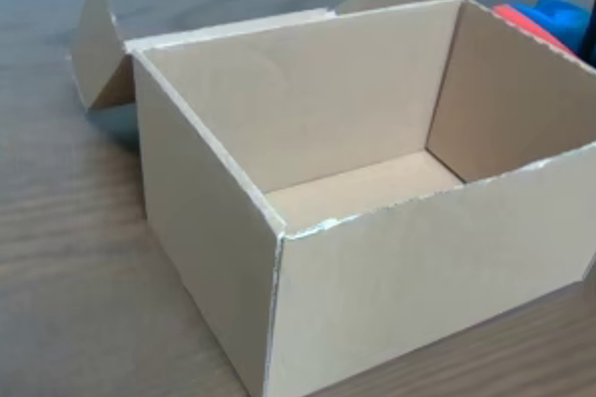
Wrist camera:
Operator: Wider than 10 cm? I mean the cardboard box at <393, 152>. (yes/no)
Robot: Yes.
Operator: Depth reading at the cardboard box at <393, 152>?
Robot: The depth is 40.6 cm.
